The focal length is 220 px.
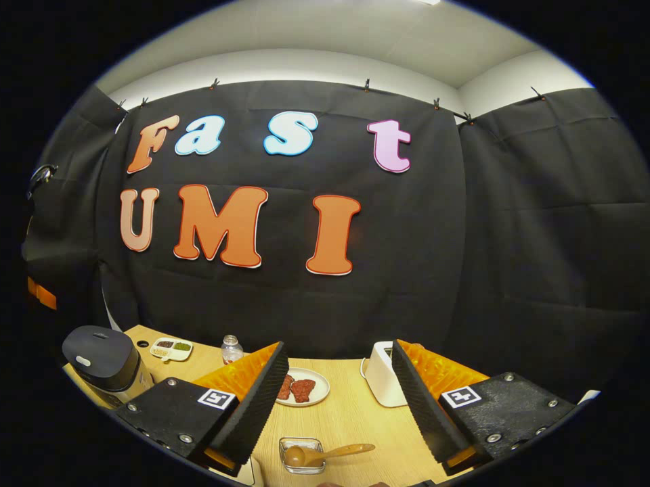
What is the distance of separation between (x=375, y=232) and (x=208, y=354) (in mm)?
809

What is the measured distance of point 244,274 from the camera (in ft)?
2.38

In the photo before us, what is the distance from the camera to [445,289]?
784 millimetres

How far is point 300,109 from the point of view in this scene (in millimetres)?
721

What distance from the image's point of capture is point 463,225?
0.79 meters

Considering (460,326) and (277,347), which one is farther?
(460,326)

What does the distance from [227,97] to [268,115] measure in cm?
26.8

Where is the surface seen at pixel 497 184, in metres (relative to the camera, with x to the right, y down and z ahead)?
(0.683, -0.273, 0.634)

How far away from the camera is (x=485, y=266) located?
0.66m

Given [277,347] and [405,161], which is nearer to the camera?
[277,347]

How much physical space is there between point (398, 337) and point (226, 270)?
73.0 centimetres

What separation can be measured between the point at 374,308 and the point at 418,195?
20.40 inches

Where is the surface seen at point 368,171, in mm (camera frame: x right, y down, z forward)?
(158, -303, 752)

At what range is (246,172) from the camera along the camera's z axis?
28.00 inches

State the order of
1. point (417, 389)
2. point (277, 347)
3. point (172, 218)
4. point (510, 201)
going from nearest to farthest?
point (417, 389)
point (277, 347)
point (510, 201)
point (172, 218)

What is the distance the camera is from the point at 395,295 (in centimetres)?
76.7

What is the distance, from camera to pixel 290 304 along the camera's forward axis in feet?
2.42

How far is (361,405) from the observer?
0.42m

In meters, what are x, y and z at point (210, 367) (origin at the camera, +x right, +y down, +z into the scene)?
(-0.390, 0.463, 0.537)

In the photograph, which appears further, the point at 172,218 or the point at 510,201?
the point at 172,218

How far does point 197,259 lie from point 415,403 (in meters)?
0.82

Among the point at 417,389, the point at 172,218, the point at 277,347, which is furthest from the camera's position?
the point at 172,218

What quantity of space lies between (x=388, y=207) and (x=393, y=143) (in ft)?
1.01
